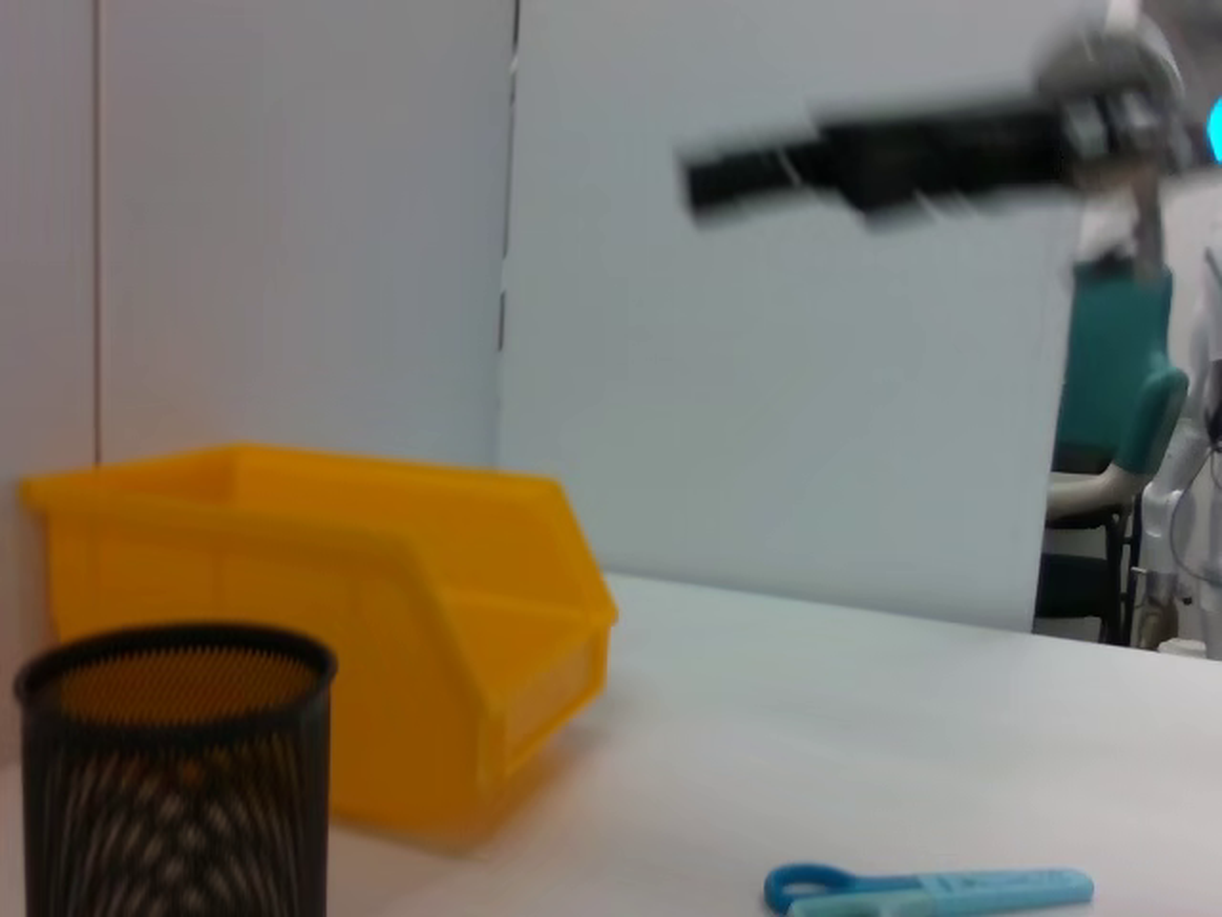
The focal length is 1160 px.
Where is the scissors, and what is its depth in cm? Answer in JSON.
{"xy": [938, 887], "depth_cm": 41.6}
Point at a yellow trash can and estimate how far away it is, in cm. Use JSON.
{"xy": [384, 633], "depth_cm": 43.1}
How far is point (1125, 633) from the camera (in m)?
2.180
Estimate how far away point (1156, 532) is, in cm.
220.4
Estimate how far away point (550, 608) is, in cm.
54.5
